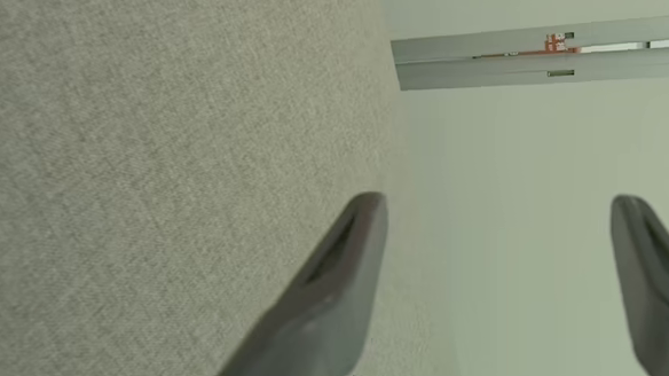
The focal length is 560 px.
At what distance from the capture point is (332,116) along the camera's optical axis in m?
0.31

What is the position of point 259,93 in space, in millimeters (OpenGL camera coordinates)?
(-30, 40, -248)

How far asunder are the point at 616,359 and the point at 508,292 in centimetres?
23.4

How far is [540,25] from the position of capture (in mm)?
666

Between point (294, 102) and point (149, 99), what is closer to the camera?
point (149, 99)

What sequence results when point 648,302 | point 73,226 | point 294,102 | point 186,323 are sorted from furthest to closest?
point 294,102
point 186,323
point 73,226
point 648,302

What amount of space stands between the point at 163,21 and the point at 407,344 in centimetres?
27.9

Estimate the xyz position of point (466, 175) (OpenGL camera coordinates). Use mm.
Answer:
(195, 18, -812)

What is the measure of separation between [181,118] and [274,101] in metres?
0.06

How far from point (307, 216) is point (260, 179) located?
4.0cm

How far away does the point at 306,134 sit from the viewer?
0.28 metres

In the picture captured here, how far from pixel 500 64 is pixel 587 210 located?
256 millimetres

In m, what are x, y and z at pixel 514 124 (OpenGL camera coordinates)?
(0.247, 0.089, -0.743)

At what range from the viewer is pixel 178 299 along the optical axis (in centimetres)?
20.6

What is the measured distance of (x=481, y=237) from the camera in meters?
0.86

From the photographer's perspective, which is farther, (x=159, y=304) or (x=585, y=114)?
(x=585, y=114)

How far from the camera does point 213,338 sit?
0.723ft

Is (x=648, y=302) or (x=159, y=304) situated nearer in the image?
(x=648, y=302)

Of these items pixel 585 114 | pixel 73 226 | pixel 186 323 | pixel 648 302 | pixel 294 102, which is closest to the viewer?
pixel 648 302

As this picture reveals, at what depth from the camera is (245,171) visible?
0.24 m

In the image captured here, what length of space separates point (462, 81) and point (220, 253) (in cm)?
58.5

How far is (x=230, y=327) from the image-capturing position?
0.748 feet

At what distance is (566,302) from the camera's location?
0.86 m
